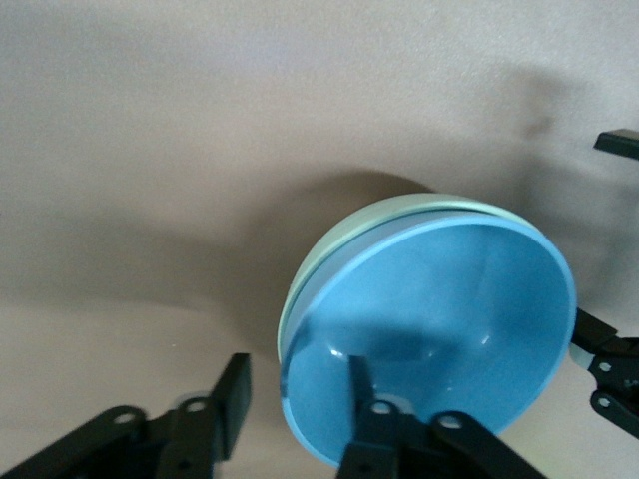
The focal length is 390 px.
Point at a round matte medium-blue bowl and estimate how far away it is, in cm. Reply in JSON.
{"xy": [453, 299], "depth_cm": 19.6}
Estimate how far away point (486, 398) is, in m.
0.187
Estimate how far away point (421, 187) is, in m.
0.199
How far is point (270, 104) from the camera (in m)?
0.175
